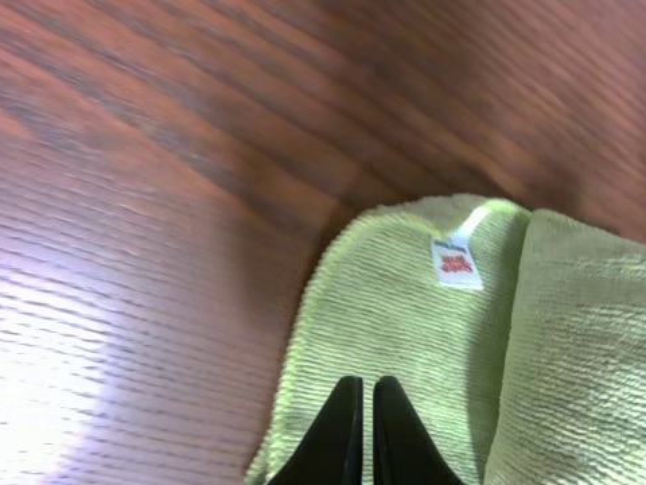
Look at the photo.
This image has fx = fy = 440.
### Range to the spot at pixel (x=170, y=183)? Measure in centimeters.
approximately 15.1 centimeters

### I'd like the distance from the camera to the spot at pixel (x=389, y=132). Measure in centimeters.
approximately 16.9 centimeters

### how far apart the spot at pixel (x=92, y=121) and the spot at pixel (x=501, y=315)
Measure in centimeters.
approximately 16.6 centimeters

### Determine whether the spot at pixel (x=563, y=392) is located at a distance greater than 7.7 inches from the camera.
no

